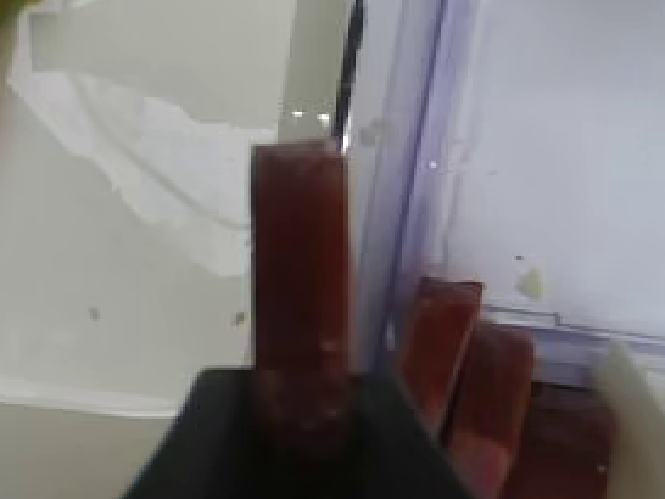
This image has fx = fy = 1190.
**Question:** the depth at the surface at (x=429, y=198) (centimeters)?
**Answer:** 22.8 cm

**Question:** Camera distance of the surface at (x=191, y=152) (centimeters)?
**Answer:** 22.1 cm

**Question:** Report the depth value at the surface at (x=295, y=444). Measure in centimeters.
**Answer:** 10.2 cm

